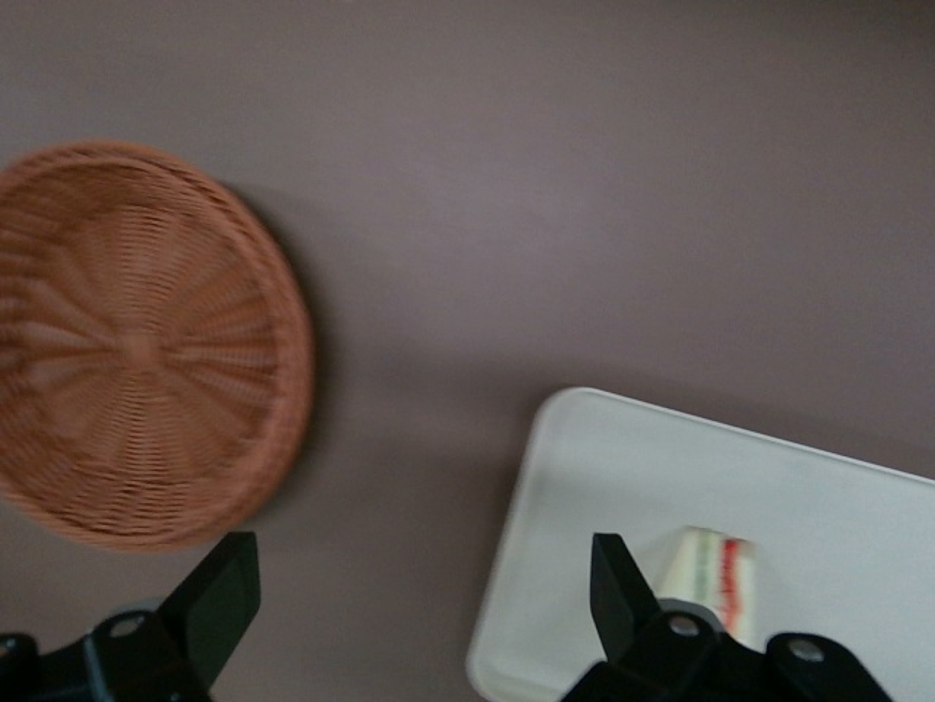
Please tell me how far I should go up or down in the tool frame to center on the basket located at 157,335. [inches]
Up by 1.0 in
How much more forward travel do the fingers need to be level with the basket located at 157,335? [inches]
Approximately 11.0 in
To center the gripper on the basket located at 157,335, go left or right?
Left
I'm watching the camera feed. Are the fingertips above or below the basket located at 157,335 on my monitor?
Below
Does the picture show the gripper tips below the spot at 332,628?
No
